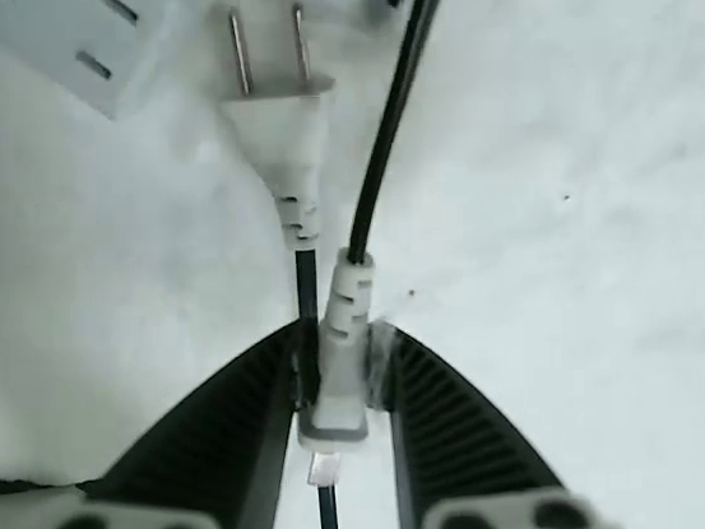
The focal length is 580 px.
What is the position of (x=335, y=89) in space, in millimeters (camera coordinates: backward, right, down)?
(-128, -4, -39)

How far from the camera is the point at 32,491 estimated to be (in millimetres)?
206

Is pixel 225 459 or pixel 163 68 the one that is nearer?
pixel 225 459

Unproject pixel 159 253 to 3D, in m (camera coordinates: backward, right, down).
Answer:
(-0.154, -0.051, -0.003)

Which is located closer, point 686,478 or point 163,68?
point 163,68

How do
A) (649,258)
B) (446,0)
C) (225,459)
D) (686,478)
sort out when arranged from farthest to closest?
(686,478)
(649,258)
(446,0)
(225,459)

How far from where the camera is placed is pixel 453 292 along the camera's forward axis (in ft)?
0.51

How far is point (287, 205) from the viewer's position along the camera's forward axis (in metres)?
0.14

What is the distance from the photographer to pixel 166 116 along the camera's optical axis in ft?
0.44

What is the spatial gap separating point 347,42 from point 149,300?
8.9cm

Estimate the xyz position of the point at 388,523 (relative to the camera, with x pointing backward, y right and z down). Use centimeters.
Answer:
(-20.5, 1.3, 9.1)

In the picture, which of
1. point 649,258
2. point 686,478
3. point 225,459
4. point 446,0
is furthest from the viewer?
point 686,478

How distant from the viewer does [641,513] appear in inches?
7.61

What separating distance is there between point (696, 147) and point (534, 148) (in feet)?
0.12

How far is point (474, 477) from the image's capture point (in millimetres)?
89

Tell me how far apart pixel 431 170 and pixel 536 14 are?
0.128 feet

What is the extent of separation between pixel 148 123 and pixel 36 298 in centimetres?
6.7

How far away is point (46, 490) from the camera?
0.674 feet

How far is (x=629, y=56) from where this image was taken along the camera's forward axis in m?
0.12

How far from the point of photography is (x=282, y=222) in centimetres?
14.3

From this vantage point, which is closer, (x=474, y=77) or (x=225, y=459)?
(x=225, y=459)

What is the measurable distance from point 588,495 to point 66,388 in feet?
0.56

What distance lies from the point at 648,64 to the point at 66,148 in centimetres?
13.3
